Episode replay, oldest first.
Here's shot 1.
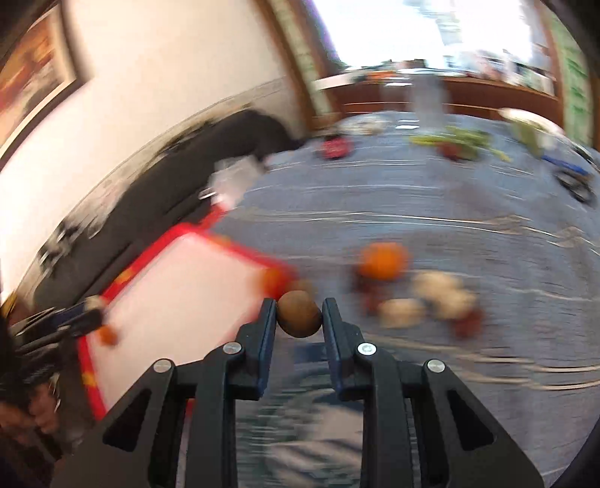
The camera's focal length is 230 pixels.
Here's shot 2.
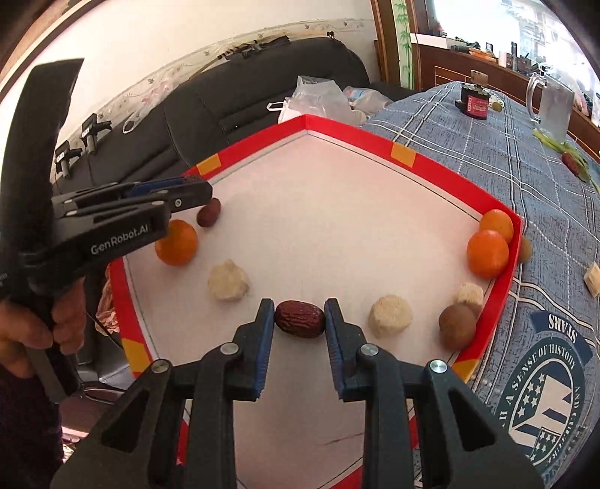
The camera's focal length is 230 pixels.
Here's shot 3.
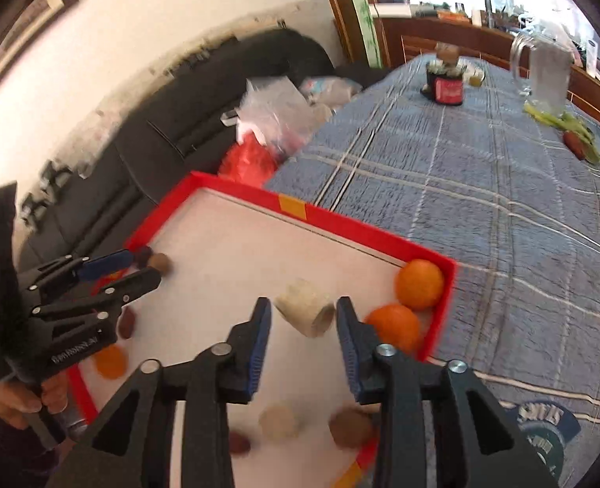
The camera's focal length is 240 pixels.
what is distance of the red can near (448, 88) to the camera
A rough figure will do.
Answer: 23 cm
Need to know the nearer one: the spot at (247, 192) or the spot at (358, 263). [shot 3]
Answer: the spot at (358, 263)
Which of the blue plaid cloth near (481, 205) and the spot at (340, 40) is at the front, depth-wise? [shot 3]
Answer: the blue plaid cloth near (481, 205)
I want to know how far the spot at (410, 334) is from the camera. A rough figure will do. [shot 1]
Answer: 15 cm
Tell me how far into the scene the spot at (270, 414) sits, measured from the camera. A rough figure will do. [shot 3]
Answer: 11 cm
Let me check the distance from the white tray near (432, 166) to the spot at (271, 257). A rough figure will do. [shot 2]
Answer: 15 cm
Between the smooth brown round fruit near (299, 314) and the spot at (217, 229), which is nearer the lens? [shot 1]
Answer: the smooth brown round fruit near (299, 314)
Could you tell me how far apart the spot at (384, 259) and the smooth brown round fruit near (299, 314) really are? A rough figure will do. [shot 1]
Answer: 10 cm
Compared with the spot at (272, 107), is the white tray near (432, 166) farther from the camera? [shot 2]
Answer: no
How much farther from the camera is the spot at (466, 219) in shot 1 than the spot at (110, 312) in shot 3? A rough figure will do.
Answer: 9 cm
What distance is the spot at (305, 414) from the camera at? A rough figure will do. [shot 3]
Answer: 12 cm
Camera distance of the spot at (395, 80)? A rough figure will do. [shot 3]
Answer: 31 cm
